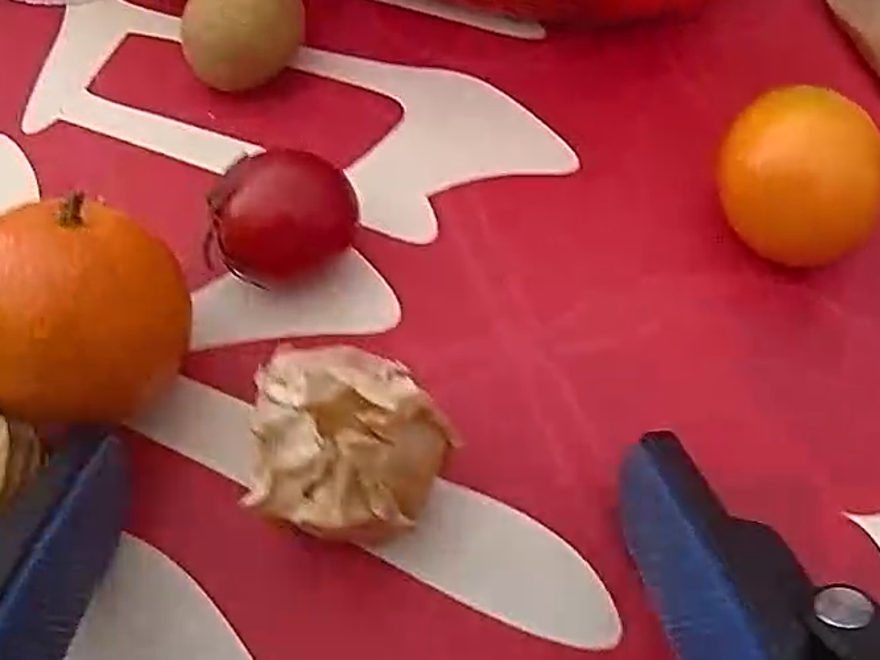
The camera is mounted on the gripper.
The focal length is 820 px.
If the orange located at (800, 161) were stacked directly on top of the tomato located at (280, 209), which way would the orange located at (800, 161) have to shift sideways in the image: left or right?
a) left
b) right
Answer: a)
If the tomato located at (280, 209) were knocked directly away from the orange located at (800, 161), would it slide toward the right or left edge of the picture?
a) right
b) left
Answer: b)
